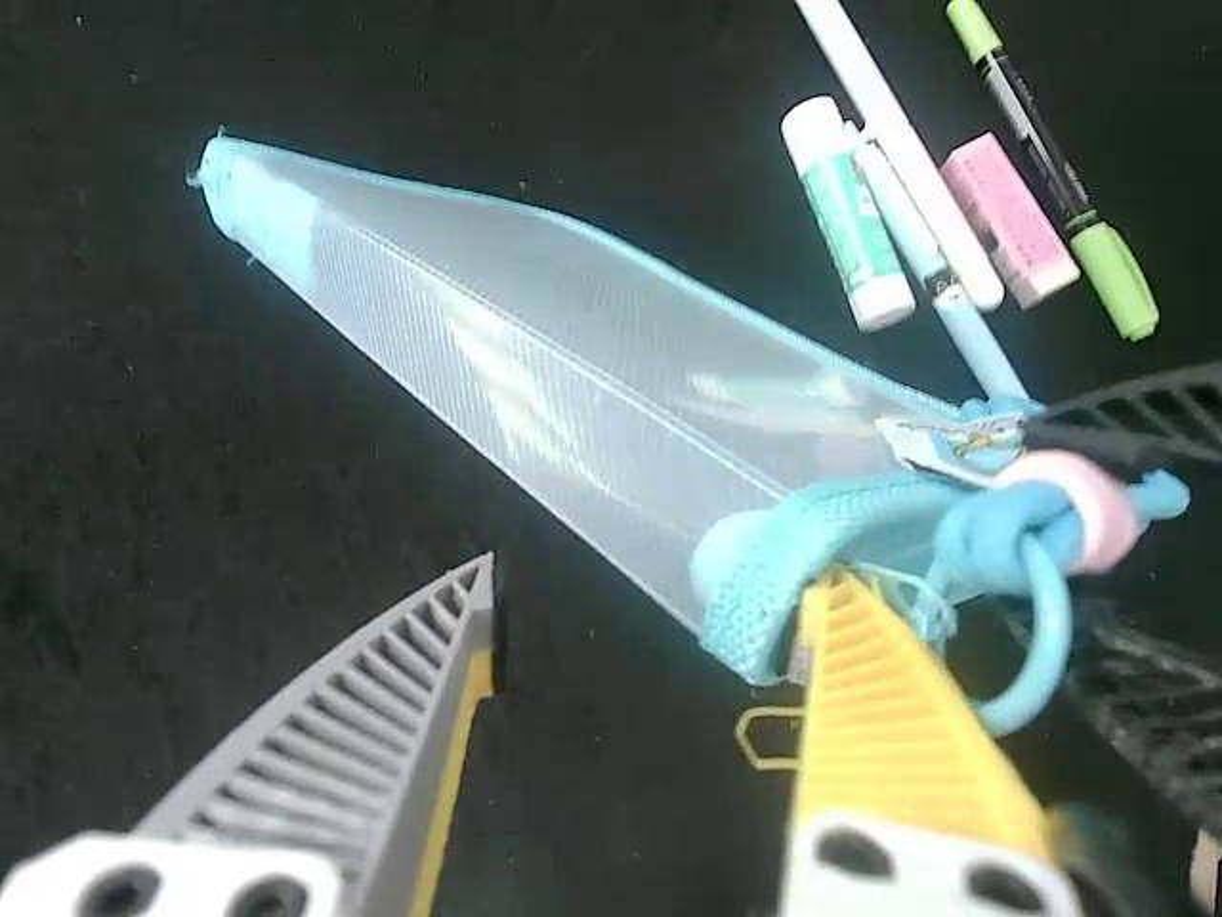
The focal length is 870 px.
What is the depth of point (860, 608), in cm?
11.8
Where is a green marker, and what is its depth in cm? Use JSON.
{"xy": [1051, 161], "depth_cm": 27.0}
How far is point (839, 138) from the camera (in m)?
0.268
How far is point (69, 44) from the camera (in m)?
0.321
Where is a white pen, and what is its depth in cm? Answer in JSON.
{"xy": [898, 155], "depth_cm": 27.1}
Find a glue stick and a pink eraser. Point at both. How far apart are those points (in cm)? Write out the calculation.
Glue stick: pixel (850, 214), depth ≈ 26.2 cm
Pink eraser: pixel (1011, 218), depth ≈ 26.2 cm
Gap in the image plane ≈ 4.8 cm
Depth gap = 26.2 − 26.2 = 0.0 cm
Total distance = √(gap in the image plane² + depth gap²) = √(4.8² + 0.0²) = 4.8 cm
